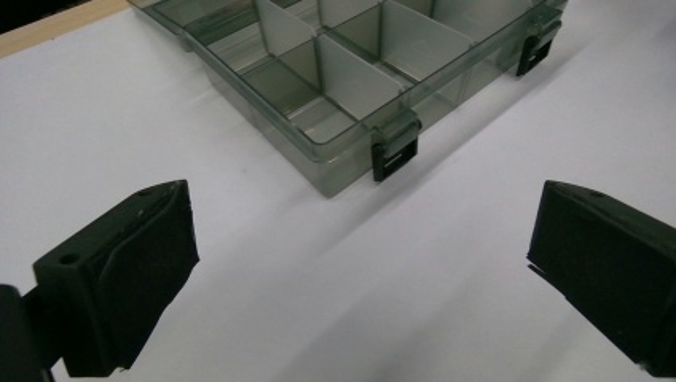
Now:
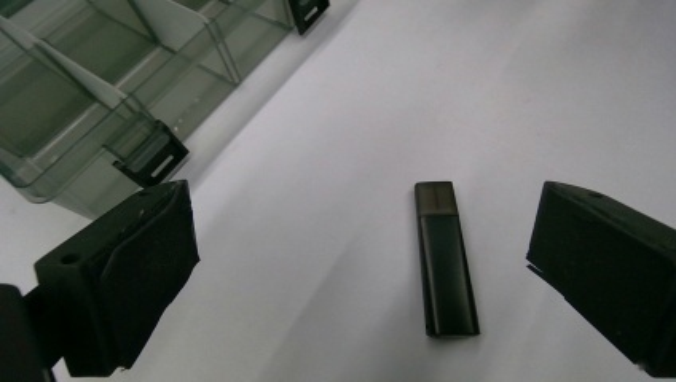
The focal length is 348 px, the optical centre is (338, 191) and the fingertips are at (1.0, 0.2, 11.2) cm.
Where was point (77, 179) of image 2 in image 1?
[347, 150]
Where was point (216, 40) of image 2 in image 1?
[469, 63]
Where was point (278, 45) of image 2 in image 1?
[492, 81]
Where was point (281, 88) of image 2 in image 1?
[498, 118]
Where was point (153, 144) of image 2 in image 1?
[406, 137]
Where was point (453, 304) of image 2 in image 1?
out of view
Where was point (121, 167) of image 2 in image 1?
[379, 151]
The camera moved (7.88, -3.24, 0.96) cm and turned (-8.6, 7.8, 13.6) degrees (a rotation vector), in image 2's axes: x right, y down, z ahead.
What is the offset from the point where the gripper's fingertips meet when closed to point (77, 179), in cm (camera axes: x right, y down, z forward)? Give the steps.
Same point in image 1: (347, 150)
Lens distortion: small
Corrected for the turn = (347, 150) rotated by (8.6, -7.8, -13.6) degrees = (283, 100)
Disparity in x = 283 - 77 = 206 px
Pixels from centre = 283 - 338 = -55 px
Depth = (focal length · move right - pixels from centre · move ahead) / disparity = (348 · 7.88 - (-55) · 0.96) / 206 = (2742.24 - (-52.8)) / 206 = 2795.04 / 206 = 13.6 cm
Right of the camera ≈ -10.4 cm
Down from the camera ≈ -0.5 cm
Offset = (right, down, depth) - fingertips = (-10.4, -0.5, 13.6) - (1.0, 0.2, 11.2) = (-11.4, -0.7, 2.4) cm
Would closing now pinch that exact spot? no
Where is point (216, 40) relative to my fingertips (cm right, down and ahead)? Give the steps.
Same point in image 1: (469, 63)
Lens distortion: small
Corrected for the turn = (469, 63) rotated by (8.6, -7.8, -13.6) degrees = (384, -17)
Disparity in x = 384 - 216 = 168 px
Pixels from centre = 384 - 338 = 46 px
Depth = (focal length · move right - pixels from centre · move ahead) / disparity = (348 · 7.88 - 46 · 0.96) / 168 = (2742.24 - 44.16) / 168 = 2698.08 / 168 = 16.1 cm
Right of the camera = (x - centre x) · depth / focal length = (216 - 338) · 16.1 / 348 = -5.6 cm
Down from the camera = (y - centre y) · depth / focal length = (40 - 191) · 16.1 / 348 = -7.0 cm
Offset = (right, down, depth) - fingertips = (-5.6, -7.0, 16.1) - (1.0, 0.2, 11.2) = (-6.6, -7.2, 4.9) cm
Would closing now pinch that exact spot? no
